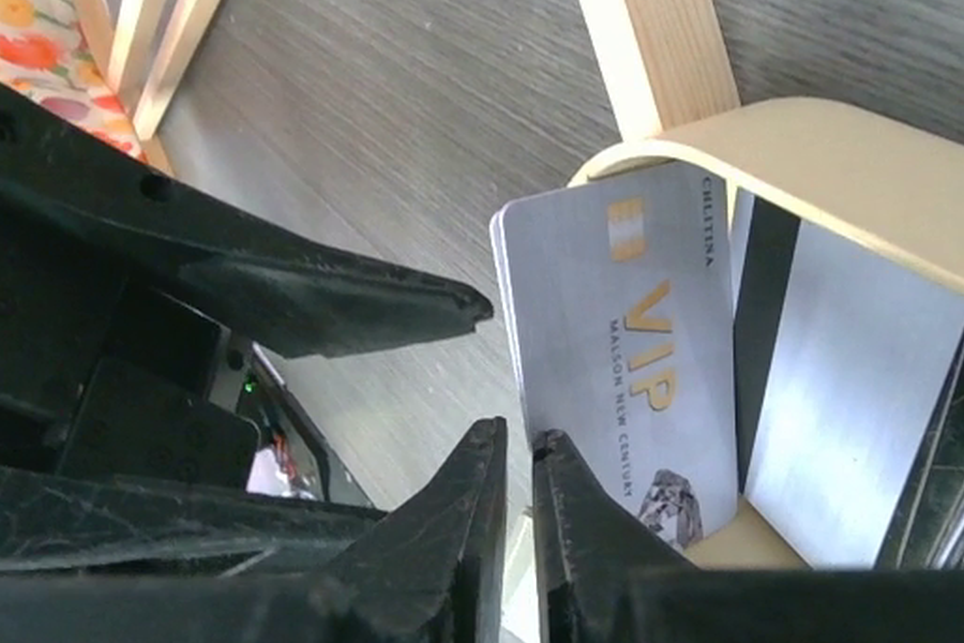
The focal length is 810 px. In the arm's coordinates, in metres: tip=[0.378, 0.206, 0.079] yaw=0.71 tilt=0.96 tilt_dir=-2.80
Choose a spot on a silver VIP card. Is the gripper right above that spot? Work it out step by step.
Silver VIP card: pixel (612, 254)
Spot straight below the gripper: (760, 320)
Gap right in the picture: about 0.000 m
Gap up in the picture: about 0.031 m
Picture right, in the arm's axes = (cos(yaw), sin(yaw)) = (cos(0.71), sin(0.71)) = (0.758, 0.652)
Picture up, in the arm's axes = (-sin(yaw), cos(yaw)) = (-0.652, 0.758)
Move = gap right * picture right + gap up * picture up = 0.000 * (0.758, 0.652) + 0.031 * (-0.652, 0.758) = (-0.020, 0.023) m
Goal = tip + move = (0.378, 0.206) + (-0.020, 0.023) = (0.358, 0.229) m
Distance to move = sqrt((-0.020)^2 + 0.023^2) = 0.030 m
Lined up (within 0.02 m)? 0.030 >= 0.02, so no
